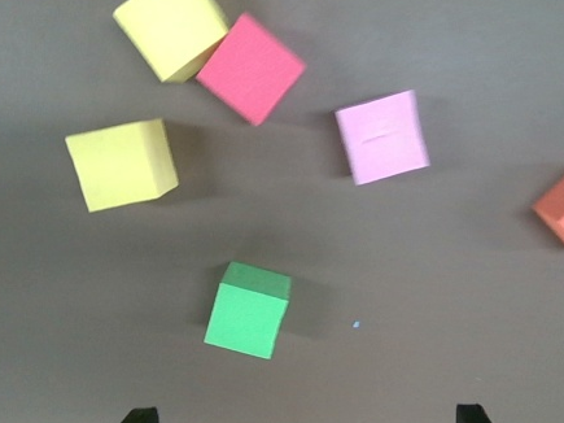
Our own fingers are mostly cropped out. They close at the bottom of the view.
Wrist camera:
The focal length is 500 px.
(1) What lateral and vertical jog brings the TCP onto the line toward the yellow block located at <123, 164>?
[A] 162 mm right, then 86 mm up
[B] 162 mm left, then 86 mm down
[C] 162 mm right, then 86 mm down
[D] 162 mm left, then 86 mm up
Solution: D
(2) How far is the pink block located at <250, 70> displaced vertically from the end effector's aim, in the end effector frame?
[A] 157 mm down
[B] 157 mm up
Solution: B
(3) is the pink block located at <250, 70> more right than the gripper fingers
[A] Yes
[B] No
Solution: B
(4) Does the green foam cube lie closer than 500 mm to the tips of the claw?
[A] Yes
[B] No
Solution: A
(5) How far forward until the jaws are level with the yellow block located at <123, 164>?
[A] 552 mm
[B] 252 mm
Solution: B
